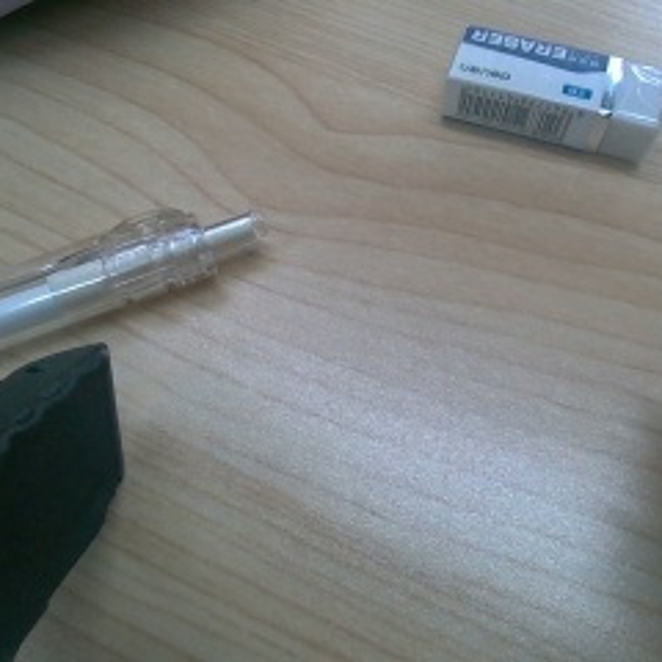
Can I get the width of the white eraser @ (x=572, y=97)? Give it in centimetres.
1.9 centimetres
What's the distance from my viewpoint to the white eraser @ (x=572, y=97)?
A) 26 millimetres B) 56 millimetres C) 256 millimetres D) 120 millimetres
D
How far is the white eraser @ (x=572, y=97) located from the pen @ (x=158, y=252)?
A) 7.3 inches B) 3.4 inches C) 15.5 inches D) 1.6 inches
B
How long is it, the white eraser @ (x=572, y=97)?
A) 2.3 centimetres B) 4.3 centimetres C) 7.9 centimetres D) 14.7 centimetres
B
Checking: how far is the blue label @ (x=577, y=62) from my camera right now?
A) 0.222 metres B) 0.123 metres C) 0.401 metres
B
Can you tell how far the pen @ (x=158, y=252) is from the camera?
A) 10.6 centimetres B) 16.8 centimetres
A
